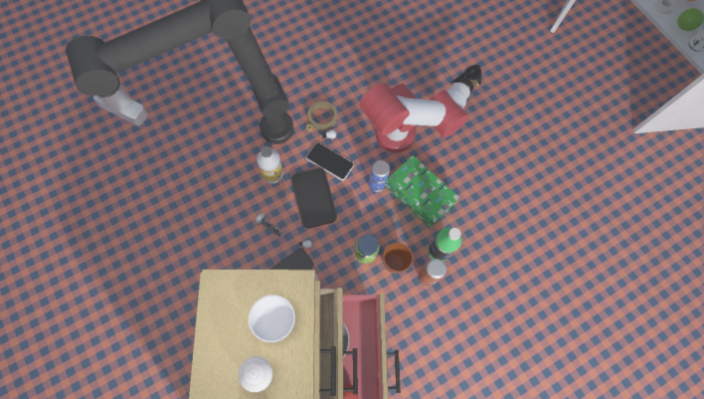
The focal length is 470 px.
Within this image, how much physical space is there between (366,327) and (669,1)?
162.0 centimetres

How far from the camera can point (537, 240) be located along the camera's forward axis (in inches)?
57.96

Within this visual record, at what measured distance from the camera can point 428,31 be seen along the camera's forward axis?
1.724 meters

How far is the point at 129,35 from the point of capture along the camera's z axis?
967 mm

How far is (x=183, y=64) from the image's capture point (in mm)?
1627

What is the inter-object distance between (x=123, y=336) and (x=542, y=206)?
130.9cm

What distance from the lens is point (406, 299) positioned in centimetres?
138.8

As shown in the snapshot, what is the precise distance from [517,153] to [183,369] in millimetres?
1214

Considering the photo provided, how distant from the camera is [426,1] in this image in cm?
177.0

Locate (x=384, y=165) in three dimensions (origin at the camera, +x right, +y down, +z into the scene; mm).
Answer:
(94, -98, 1385)

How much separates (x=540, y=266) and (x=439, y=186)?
38.6 cm

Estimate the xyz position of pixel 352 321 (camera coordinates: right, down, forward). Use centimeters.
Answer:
(0.1, 32.5, 125.6)

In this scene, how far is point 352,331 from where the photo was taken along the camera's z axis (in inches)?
49.12

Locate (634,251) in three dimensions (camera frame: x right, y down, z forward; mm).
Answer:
(860, 158, 1476)

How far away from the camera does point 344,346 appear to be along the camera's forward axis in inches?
47.77

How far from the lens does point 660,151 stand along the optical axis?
1.600 m

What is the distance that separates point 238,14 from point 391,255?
79.3cm
